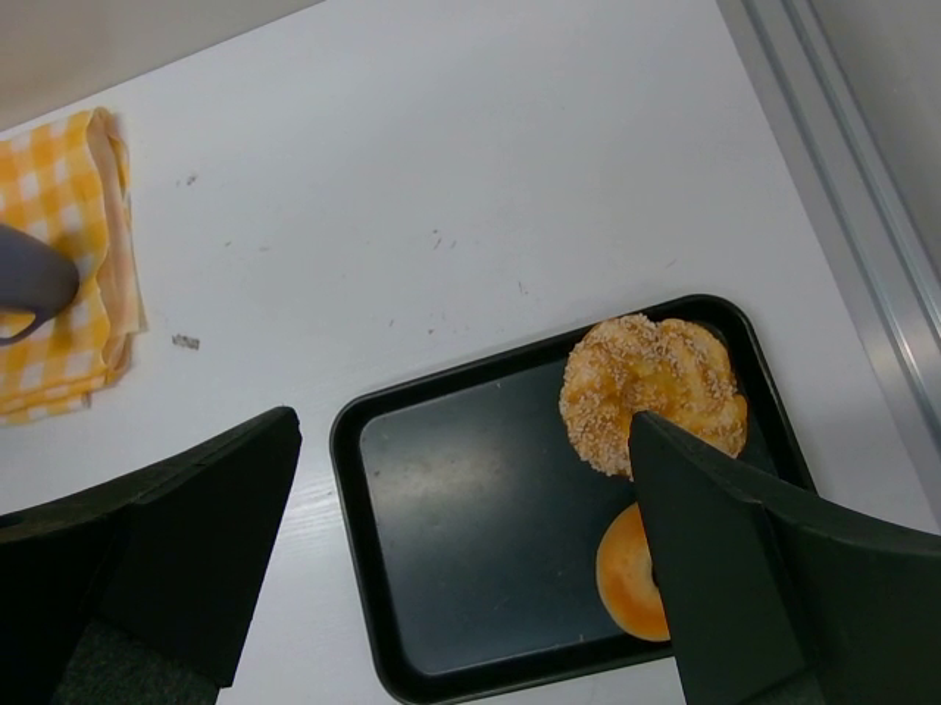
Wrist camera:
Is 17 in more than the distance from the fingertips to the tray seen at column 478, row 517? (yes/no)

Yes.

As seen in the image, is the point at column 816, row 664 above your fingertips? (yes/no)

No.

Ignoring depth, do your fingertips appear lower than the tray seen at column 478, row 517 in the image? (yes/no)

No.

